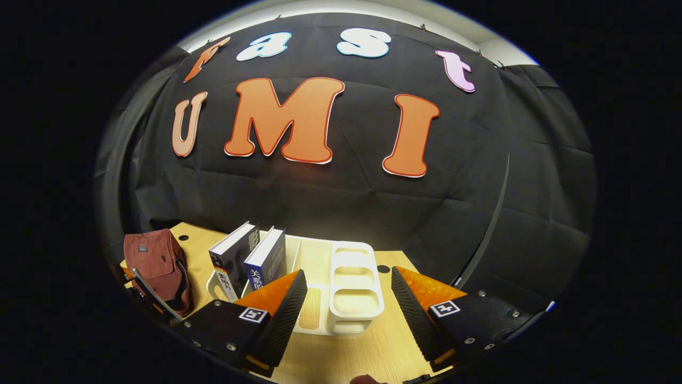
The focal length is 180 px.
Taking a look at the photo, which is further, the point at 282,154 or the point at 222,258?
the point at 282,154

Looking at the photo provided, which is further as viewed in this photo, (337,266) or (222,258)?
(337,266)

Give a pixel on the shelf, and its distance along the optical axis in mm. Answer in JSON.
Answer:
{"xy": [354, 282], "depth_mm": 289}

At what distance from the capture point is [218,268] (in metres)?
0.217

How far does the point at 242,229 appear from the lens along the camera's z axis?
31.8 cm

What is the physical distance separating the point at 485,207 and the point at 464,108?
522mm

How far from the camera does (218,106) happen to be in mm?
393

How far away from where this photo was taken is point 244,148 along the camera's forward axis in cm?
45.3

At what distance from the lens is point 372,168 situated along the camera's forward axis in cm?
51.9

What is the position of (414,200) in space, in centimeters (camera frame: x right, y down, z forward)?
(26.1, 1.6, 58.4)

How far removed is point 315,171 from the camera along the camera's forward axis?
50.7 cm

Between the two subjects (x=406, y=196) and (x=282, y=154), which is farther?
(x=406, y=196)

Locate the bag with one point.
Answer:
[157,267]

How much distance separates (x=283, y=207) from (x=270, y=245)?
29.0 cm

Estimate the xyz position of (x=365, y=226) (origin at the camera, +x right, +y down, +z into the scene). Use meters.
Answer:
(0.086, 0.126, 0.626)

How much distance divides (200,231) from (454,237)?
1172 millimetres

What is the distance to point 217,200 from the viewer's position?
52.7 cm

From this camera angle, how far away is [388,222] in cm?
62.3

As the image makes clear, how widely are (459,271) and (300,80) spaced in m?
1.268
